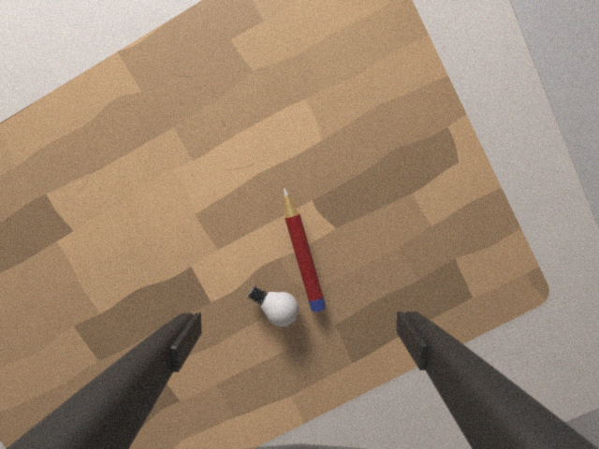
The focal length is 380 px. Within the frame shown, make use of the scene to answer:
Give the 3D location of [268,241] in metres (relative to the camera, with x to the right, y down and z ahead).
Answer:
(-0.023, 0.013, 0.279)

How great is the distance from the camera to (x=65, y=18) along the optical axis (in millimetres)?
259

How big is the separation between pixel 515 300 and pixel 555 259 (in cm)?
4.2

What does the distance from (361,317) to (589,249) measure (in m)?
0.17

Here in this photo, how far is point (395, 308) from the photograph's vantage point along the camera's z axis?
285 millimetres

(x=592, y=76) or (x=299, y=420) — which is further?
(x=592, y=76)

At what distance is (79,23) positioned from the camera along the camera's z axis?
0.26 metres

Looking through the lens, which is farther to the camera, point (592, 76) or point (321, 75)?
point (592, 76)

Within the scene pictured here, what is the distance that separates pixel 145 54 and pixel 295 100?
0.11 metres

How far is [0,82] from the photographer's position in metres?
0.27

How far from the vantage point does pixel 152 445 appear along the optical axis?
30.3cm

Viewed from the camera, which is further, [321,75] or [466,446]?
[466,446]

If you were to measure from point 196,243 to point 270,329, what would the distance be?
0.09m

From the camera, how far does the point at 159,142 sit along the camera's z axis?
27.0 cm

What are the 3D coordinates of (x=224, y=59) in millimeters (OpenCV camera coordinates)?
(-52, -115, 262)

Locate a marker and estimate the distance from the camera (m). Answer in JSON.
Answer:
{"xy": [303, 255], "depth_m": 0.269}

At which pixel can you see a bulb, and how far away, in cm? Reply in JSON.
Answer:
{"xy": [276, 306], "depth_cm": 26.2}

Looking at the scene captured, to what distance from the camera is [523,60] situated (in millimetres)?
260

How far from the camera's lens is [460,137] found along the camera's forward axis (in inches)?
10.53
